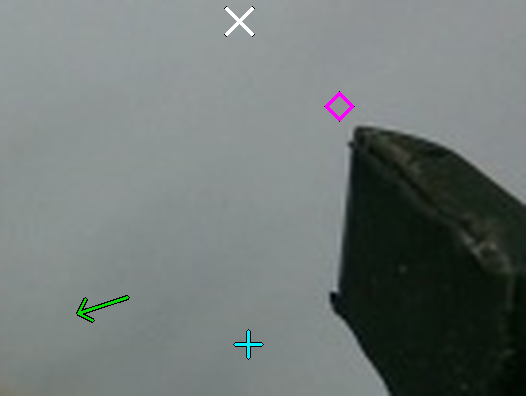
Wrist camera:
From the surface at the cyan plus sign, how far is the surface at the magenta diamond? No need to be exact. 7 cm
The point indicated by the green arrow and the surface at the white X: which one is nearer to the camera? the point indicated by the green arrow
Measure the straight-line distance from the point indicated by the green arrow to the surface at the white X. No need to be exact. 9 cm
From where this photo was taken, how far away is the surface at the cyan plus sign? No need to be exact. 16 cm
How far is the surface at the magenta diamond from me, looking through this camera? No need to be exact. 20 cm
